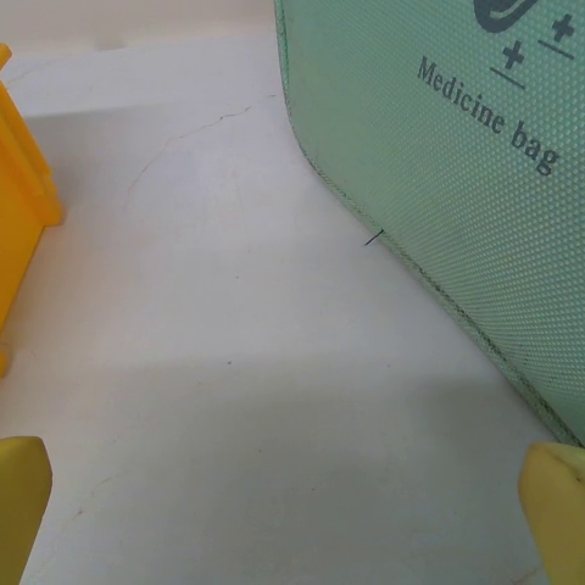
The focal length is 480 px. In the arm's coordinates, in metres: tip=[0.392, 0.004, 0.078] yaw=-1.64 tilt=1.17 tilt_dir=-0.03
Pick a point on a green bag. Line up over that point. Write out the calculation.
Green bag: at (501, 183)
Spot straight below the gripper: (302, 542)
Offset right in the picture: about 0.061 m
Offset up in the picture: about 0.075 m
Picture right, in the arm's axes = (cos(yaw), sin(yaw)) = (cos(-1.64), sin(-1.64)) = (-0.069, -0.998)
Picture up, in the arm's axes = (-sin(yaw), cos(yaw)) = (0.998, -0.069)
Move = offset right * picture right + offset up * picture up = 0.061 * (-0.069, -0.998) + 0.075 * (0.998, -0.069) = (0.071, -0.066) m
Target = tip + move = (0.392, 0.004) + (0.071, -0.066) = (0.463, -0.062) m
Length of the move = sqrt(0.071^2 + (-0.066)^2) = 0.097 m
Lined up before the move (within 0.02 m)? 0.097 >= 0.02, so no
